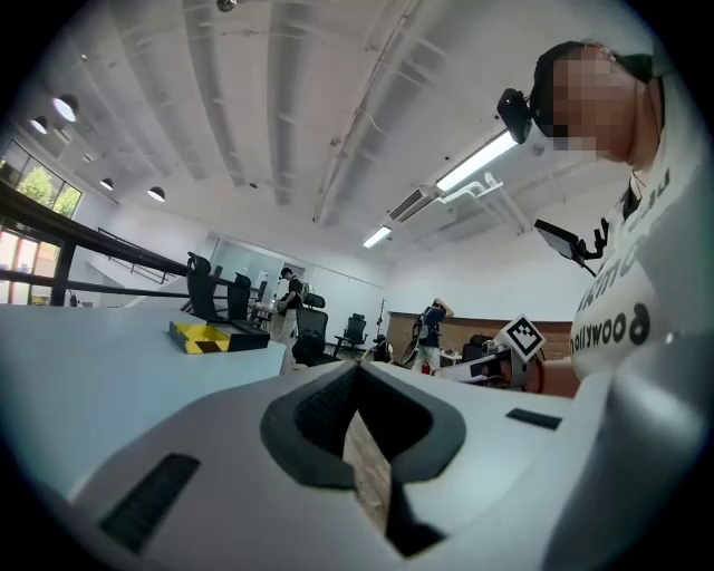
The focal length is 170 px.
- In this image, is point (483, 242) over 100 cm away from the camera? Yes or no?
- Yes
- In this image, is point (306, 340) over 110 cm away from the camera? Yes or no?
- Yes
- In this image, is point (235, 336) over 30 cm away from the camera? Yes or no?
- Yes
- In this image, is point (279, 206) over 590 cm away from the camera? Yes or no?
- No
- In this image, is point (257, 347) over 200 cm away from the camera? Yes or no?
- No
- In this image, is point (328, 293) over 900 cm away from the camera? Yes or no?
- No
